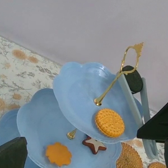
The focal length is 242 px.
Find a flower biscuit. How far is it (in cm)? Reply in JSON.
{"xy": [59, 154], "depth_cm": 38.9}
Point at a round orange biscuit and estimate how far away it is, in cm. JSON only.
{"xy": [109, 122], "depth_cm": 35.1}
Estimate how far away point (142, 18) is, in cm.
65.6
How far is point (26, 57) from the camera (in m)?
0.682
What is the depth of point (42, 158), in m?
0.373
